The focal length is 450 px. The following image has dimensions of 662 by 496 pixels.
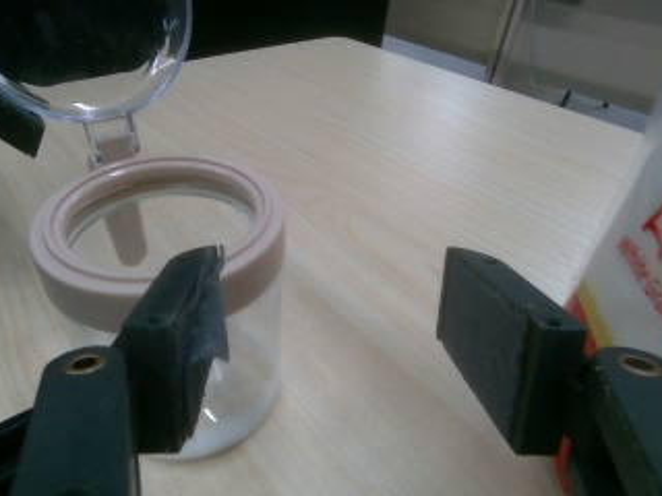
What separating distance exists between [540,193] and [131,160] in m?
0.31

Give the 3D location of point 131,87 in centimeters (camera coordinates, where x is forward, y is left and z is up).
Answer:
(14.5, 6.7, 5.4)

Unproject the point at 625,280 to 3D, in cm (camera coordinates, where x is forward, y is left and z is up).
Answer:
(14.6, -9.0, -1.0)

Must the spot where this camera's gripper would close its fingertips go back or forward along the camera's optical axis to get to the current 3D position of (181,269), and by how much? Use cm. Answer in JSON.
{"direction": "back", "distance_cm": 2.9}

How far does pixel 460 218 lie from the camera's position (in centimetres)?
32.5

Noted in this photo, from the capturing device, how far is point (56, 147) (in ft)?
1.17

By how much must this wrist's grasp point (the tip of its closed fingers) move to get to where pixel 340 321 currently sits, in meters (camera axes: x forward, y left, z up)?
(0.120, -0.006, -0.031)

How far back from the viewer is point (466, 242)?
0.30 meters

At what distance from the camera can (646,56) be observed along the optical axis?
132.6 centimetres

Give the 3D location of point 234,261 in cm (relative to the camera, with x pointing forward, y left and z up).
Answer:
(11.7, 2.5, -0.4)

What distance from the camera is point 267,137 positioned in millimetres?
403

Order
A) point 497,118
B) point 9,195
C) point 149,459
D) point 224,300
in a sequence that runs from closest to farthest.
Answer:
1. point 224,300
2. point 149,459
3. point 9,195
4. point 497,118

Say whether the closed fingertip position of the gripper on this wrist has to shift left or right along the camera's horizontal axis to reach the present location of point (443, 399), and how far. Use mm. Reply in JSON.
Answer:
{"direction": "right", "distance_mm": 50}

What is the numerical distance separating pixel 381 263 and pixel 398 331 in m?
0.06

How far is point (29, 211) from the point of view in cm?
28.6

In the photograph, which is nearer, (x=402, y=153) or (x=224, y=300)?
(x=224, y=300)

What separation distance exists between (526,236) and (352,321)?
0.491ft

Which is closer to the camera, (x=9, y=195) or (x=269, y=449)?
(x=269, y=449)

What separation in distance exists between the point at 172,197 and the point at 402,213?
19.5 centimetres

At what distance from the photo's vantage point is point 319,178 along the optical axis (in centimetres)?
35.1

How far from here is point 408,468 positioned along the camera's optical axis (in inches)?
6.87

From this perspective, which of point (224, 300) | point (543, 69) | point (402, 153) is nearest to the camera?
point (224, 300)

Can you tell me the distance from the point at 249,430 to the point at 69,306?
0.307ft

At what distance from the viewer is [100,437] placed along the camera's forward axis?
49 mm

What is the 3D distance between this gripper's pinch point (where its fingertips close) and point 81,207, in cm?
8.8

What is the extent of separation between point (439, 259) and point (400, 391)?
0.346 ft
